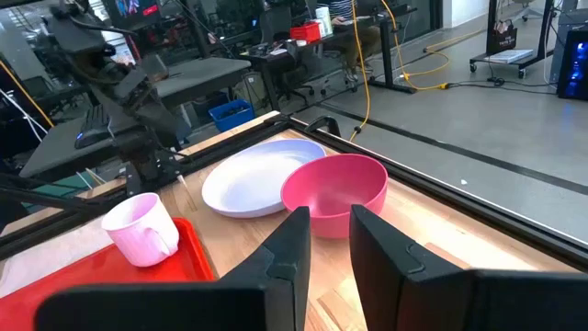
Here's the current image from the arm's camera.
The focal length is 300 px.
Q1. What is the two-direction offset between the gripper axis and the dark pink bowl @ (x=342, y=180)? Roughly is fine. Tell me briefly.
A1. Go 6 centimetres to the right and 13 centimetres down.

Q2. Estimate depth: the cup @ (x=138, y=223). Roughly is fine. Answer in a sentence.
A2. In camera coordinates, the cup @ (x=138, y=223) has a depth of 42 centimetres.

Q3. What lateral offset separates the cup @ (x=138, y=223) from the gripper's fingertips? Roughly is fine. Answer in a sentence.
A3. Compared with the fingertips, the cup @ (x=138, y=223) sits off to the side by 24 centimetres to the left.

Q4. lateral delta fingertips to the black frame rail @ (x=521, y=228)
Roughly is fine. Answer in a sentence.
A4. The lateral shift required before the jaws line up with the black frame rail @ (x=521, y=228) is 25 centimetres to the right.

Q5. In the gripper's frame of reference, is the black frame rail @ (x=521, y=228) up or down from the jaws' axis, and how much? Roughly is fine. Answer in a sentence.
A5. From the hand camera's perspective, the black frame rail @ (x=521, y=228) is offset from the gripper centerline by 13 centimetres down.

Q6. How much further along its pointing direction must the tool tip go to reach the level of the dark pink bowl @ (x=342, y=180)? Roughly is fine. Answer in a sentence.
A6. In the pointing direction, the distance still to close between the jaws and the dark pink bowl @ (x=342, y=180) is 34 centimetres.

